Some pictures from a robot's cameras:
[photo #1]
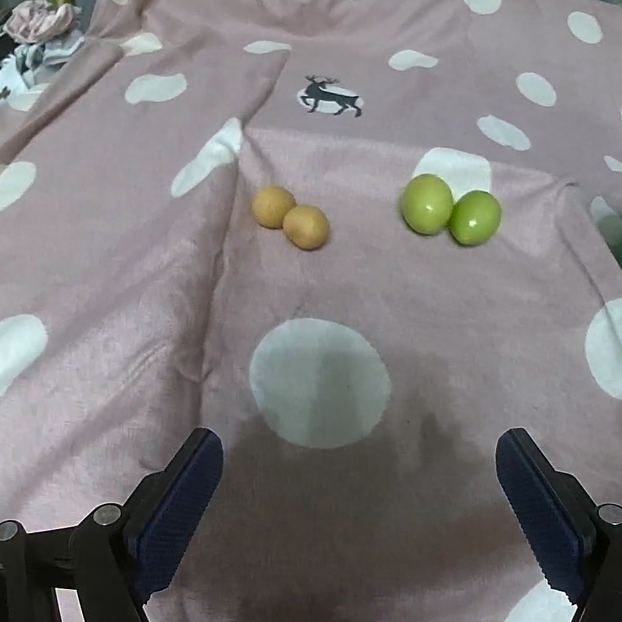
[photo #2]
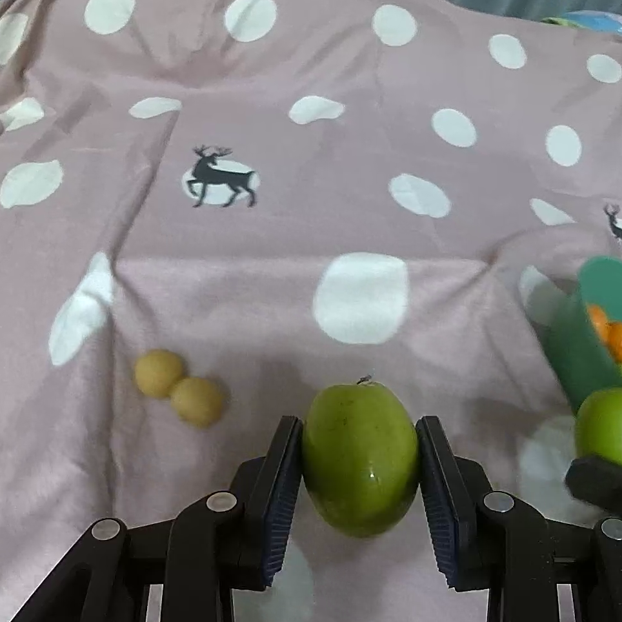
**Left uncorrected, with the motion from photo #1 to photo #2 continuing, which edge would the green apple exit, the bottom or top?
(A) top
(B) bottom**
B

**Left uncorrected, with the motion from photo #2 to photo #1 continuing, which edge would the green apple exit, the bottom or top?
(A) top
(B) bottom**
A

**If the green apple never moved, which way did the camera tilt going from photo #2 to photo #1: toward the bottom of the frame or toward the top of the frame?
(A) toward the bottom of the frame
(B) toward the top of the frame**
A

